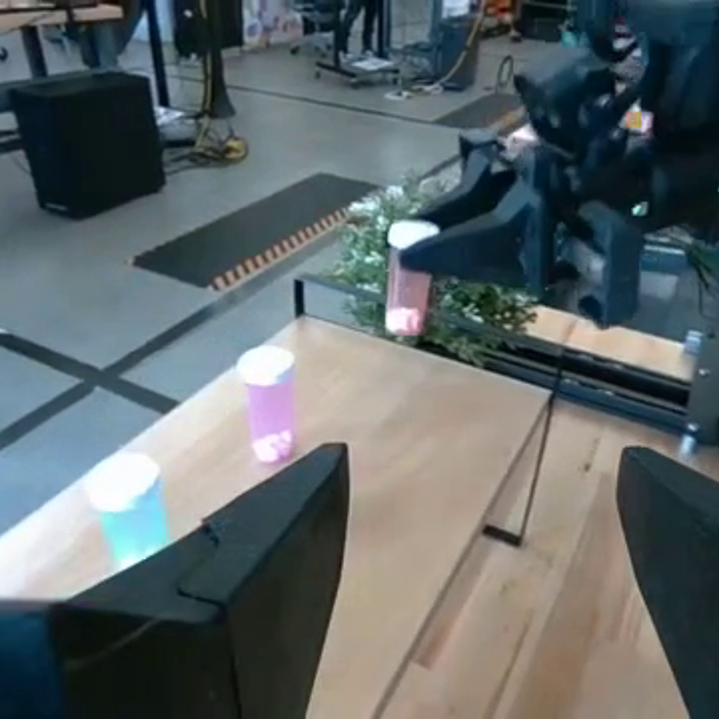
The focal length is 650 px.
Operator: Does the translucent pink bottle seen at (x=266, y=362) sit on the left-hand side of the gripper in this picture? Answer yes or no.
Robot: yes
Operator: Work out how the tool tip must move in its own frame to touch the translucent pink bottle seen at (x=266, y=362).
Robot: left 9.9cm / down 5.7cm / forward 21.5cm
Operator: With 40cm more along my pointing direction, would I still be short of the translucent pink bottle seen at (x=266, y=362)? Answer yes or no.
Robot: no
